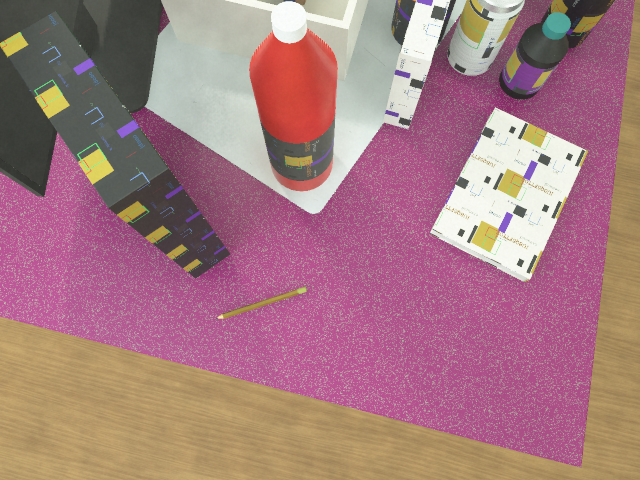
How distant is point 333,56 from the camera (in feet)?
1.717

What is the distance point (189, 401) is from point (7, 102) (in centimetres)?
93.8

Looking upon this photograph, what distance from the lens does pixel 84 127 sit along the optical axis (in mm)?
436

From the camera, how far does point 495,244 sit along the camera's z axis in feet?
2.301

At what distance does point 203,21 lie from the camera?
737 millimetres

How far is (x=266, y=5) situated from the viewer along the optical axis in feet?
2.221

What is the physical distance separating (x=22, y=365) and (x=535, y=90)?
1334 millimetres

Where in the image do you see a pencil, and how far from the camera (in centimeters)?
(262, 303), 69.5 centimeters

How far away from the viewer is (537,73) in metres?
0.711

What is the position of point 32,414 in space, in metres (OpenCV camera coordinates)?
(-0.717, 0.435, 1.323)

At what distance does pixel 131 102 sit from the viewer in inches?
30.10

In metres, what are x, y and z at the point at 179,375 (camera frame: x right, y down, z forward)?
(-0.357, 0.344, 1.347)

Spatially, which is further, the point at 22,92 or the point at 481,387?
the point at 481,387

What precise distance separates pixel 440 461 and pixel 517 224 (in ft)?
2.660

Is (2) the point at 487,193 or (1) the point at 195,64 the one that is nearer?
(2) the point at 487,193

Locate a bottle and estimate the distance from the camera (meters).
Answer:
(535, 57), 0.688 meters

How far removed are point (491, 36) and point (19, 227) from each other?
2.247 feet

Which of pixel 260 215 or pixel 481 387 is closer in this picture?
pixel 481 387

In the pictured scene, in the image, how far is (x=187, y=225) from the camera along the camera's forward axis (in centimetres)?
54.6
